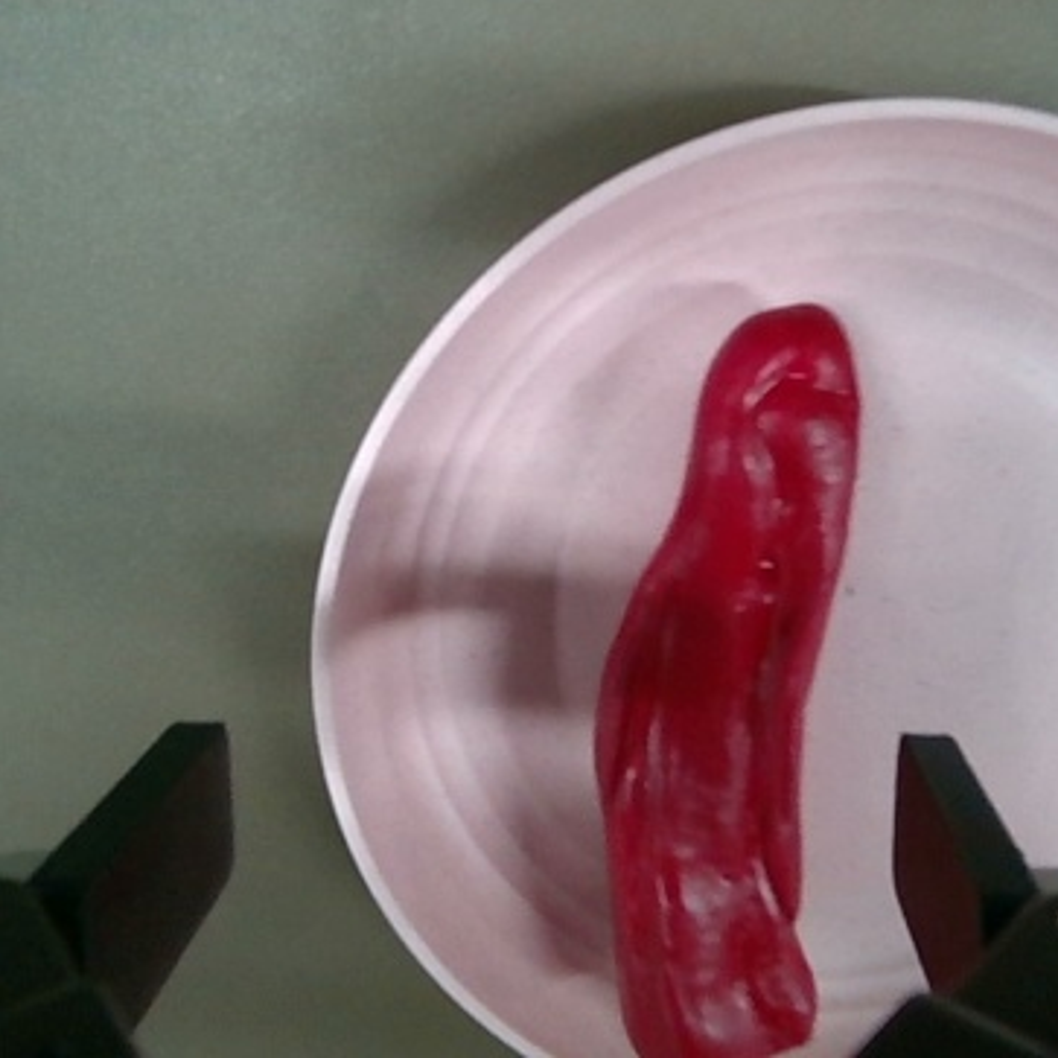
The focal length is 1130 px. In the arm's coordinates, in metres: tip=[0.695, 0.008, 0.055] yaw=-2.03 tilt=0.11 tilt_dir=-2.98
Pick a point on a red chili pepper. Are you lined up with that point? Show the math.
Red chili pepper: at (715, 651)
Spot straight below the gripper: (563, 644)
Gap right in the picture ≈ 0.025 m
Gap up in the picture ≈ 0.012 m
Picture right, in the arm's axes = (cos(yaw), sin(yaw)) = (cos(-2.03), sin(-2.03)) = (-0.443, -0.896)
Picture up, in the arm's axes = (-sin(yaw), cos(yaw)) = (0.896, -0.443)
Move = gap right × picture right + gap up × picture up = 0.025 × (-0.443, -0.896) + 0.012 × (0.896, -0.443) = (0.000, -0.028) m
Target = tip + move = (0.695, 0.008) + (0.000, -0.028) = (0.695, -0.020) m
Length of the move = √(0.000² + (-0.028)²) = 0.028 m
Lined up (within 0.02 m)? 0.028 ≥ 0.02, so no
